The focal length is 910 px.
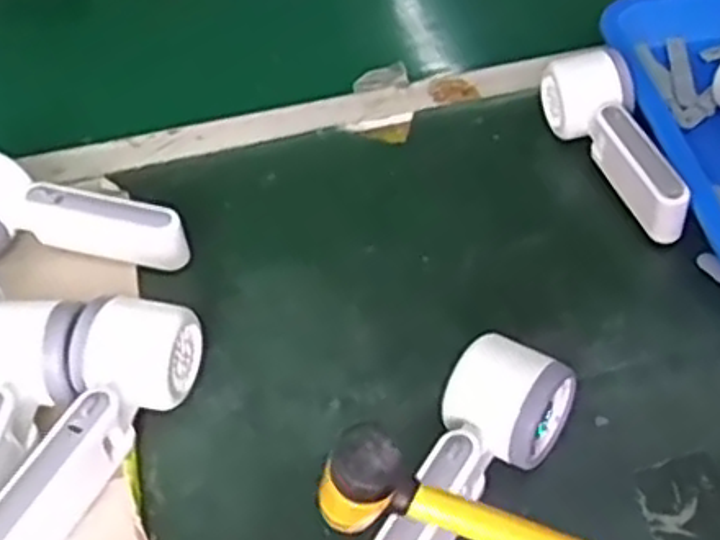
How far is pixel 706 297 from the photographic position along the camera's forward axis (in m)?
0.56

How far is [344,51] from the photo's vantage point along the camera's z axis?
1894mm

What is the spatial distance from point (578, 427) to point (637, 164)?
0.19m

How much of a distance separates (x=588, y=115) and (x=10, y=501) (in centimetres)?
43.4

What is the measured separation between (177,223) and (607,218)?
288 mm

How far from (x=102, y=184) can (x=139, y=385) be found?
21.1 cm

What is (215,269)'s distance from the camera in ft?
2.02

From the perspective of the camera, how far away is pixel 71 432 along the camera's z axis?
48.2 centimetres

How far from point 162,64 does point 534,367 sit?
146.9 centimetres

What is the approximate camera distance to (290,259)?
2.012 ft

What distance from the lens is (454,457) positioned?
44.3 centimetres

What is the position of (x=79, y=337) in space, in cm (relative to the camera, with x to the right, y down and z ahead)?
(-15.0, 3.7, 52.4)

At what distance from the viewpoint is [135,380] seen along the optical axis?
0.52m

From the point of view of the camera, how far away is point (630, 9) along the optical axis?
0.72 meters

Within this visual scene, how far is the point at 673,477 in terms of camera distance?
470 millimetres

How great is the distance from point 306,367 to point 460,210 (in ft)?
0.52

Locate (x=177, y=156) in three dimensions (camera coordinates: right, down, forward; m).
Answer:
(-0.131, -0.084, 0.703)

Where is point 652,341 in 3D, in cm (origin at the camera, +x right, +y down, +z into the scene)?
(17.9, 4.3, 53.7)
